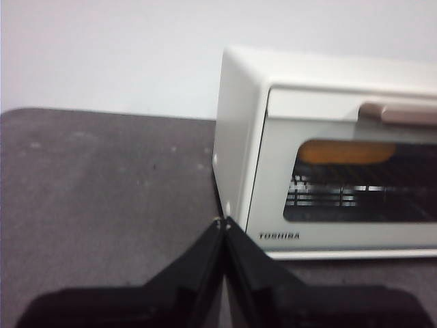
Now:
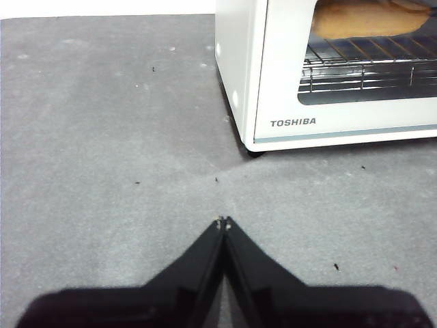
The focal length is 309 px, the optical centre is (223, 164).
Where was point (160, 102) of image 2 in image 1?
[157, 200]
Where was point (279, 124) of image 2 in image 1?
[266, 237]
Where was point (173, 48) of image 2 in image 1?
[174, 149]
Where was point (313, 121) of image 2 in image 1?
[297, 236]
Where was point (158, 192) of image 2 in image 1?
hidden
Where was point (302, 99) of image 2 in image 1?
[287, 215]
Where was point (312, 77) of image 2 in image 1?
[297, 196]
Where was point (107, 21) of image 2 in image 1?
[117, 118]
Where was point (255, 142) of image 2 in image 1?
hidden
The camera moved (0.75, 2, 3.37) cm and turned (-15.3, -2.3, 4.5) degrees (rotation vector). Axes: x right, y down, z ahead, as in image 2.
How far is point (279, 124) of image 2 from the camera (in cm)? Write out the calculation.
In image 1: (266, 237)
Lens distortion: small
Without the rotation = (266, 237) rotated by (15.3, 2.3, -4.5) degrees = (280, 149)
Disparity in y = 149 − 124 = 25 px
Pixels from centre = 149 − 164 = -15 px
Depth = (focal length × move down − pixels from centre × move ahead) / disparity = (309 × 2 − (-15) × 3.37) / 25 = (618 − (-50.55)) / 25 = 668.55 / 25 = 26.7 cm
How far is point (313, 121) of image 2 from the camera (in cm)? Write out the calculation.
In image 1: (297, 236)
Lens distortion: small
Without the rotation = (297, 236) rotated by (15.3, 2.3, -4.5) degrees = (311, 146)
Disparity in y = 146 − 121 = 25 px
Pixels from centre = 146 − 164 = -18 px
Depth = (focal length × move down − pixels from centre × move ahead) / disparity = (309 × 2 − (-18) × 3.37) / 25 = (618 − (-60.66)) / 25 = 678.66 / 25 = 27.1 cm
